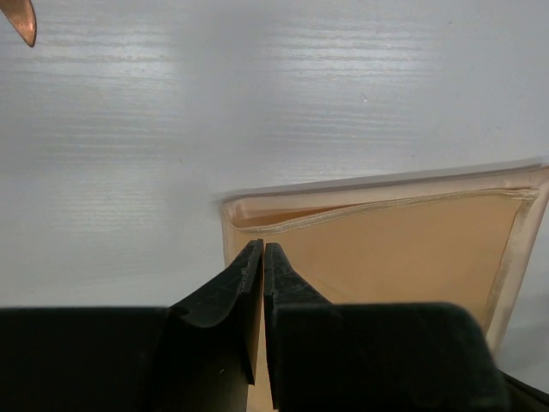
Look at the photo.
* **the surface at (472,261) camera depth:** 28.5 centimetres
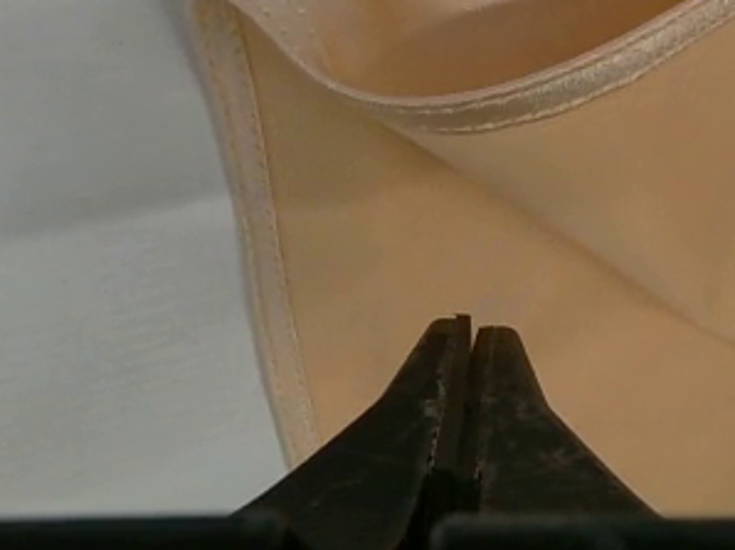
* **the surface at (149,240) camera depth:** 17.7 centimetres
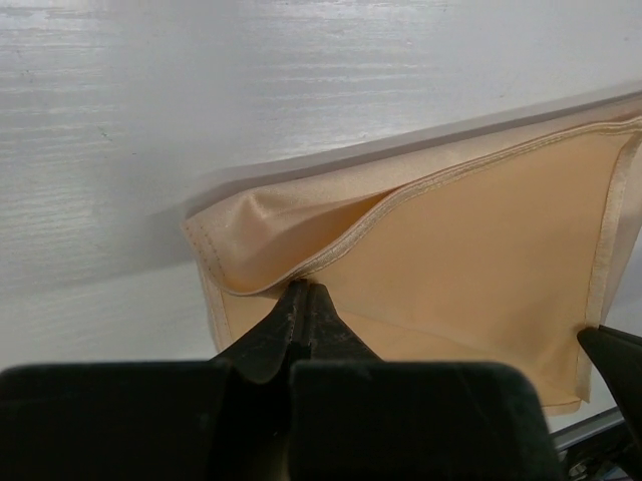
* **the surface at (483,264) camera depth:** 21.8 centimetres
